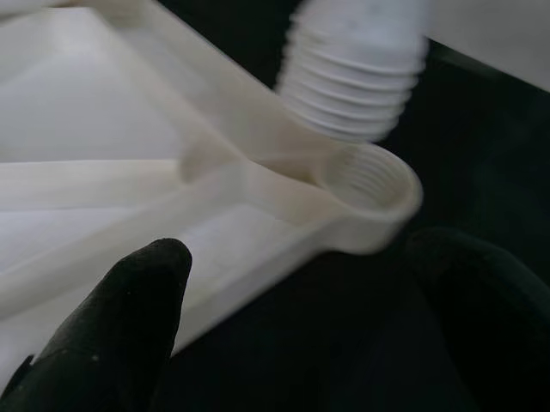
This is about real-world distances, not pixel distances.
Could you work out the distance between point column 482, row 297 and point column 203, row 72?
A string stretched from point column 482, row 297 to point column 203, row 72 would measure 22.0 centimeters.

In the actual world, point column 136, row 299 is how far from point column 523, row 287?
Point column 136, row 299 and point column 523, row 287 sit about 7.3 centimeters from each other.

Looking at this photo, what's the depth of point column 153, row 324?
From the viewpoint of this photo, point column 153, row 324 is 7.2 centimeters away.

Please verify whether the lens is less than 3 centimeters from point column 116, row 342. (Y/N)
N.

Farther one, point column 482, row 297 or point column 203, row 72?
Between point column 482, row 297 and point column 203, row 72, the greater distance from the camera belongs to point column 203, row 72.

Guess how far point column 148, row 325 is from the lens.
Point column 148, row 325 has a depth from the camera of 7.1 centimeters.

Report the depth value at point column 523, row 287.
Looking through the camera, point column 523, row 287 is about 6.4 centimeters away.

